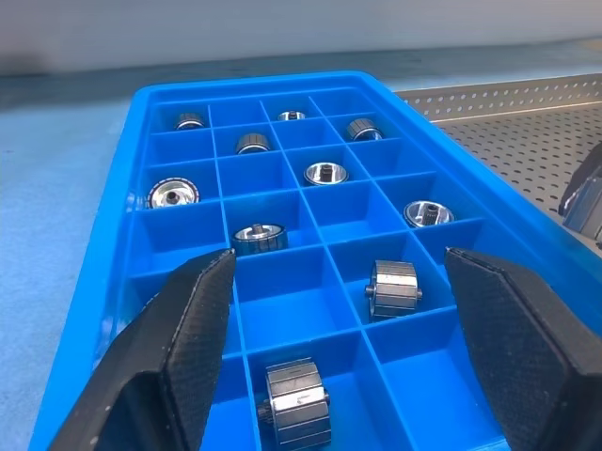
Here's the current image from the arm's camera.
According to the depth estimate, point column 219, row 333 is 8.7 centimetres from the camera.
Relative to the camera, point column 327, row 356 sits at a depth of 16.5 centimetres.
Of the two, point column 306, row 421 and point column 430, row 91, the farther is point column 430, row 91.
